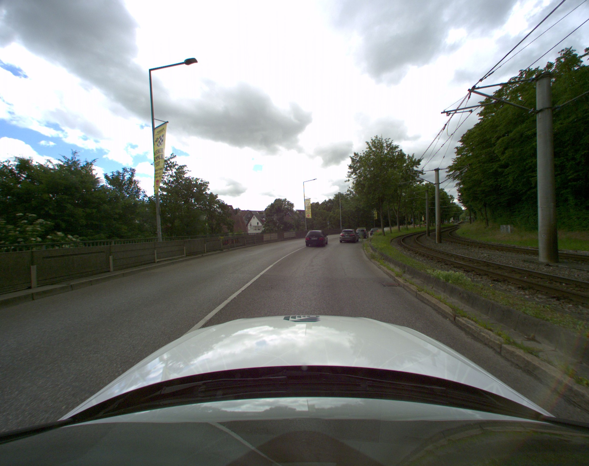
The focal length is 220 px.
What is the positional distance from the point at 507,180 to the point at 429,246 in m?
13.7

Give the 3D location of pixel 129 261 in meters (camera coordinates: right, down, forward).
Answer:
(-6.35, 1.10, 8.28)

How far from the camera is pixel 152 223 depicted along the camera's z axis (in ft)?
61.6

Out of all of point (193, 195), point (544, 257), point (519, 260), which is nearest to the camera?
point (544, 257)

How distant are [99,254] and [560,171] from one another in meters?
28.5

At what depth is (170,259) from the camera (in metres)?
10.7

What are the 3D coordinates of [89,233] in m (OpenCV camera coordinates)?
(-11.30, 0.09, 11.90)

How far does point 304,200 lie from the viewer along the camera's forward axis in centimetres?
4208

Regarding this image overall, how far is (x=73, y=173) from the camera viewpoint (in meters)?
13.2

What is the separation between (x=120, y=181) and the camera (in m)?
18.6

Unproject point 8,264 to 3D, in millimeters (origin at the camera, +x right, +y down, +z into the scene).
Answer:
(-6509, 724, 4946)

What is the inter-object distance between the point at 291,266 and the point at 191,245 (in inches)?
253

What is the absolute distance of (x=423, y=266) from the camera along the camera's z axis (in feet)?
24.3

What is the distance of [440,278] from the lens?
5.06 meters

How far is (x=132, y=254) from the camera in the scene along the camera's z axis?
8440mm

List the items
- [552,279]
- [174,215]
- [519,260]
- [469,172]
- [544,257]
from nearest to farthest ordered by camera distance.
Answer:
[552,279], [544,257], [519,260], [174,215], [469,172]

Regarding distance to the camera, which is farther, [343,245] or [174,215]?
[343,245]

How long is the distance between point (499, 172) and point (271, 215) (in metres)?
34.9

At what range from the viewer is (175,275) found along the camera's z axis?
780 cm

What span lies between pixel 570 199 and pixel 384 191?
55.2 feet

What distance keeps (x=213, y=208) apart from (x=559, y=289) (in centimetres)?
2775

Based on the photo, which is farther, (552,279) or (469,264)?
(469,264)

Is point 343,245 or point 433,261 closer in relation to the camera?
point 433,261
